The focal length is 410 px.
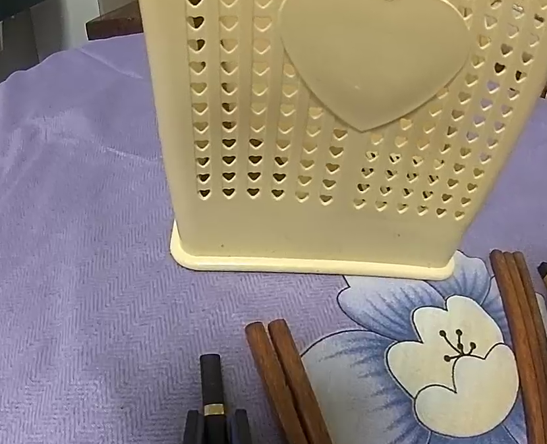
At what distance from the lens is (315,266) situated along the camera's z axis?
0.170 m

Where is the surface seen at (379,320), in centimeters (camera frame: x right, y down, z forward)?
(4.3, 3.8, 15.5)

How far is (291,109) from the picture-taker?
4.88 inches

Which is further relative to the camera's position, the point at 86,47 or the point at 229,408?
the point at 86,47

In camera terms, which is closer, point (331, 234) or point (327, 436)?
point (327, 436)

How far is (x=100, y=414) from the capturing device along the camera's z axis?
114 mm

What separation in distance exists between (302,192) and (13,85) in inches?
13.10

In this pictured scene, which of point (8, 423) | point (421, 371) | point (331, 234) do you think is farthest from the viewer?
point (331, 234)

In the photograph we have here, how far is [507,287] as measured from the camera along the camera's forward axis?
0.174m

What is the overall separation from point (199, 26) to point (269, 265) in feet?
0.328

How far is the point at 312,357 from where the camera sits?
5.52 inches

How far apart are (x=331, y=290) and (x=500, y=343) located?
0.081 m

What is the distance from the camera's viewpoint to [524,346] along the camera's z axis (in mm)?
148

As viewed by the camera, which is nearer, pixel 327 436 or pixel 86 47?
pixel 327 436

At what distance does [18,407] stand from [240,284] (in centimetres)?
10.0

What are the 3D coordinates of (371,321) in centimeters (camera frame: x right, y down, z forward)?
(4.0, 3.8, 15.5)

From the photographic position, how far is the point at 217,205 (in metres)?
0.149

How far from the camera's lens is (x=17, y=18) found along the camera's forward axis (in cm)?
59.2

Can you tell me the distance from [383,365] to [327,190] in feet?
0.220

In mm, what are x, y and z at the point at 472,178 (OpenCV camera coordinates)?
(76, -20, 142)

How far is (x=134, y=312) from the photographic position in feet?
0.483

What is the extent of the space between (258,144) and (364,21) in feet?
0.177

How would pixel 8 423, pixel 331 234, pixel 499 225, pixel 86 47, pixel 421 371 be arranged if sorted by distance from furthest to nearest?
pixel 86 47 → pixel 499 225 → pixel 331 234 → pixel 421 371 → pixel 8 423
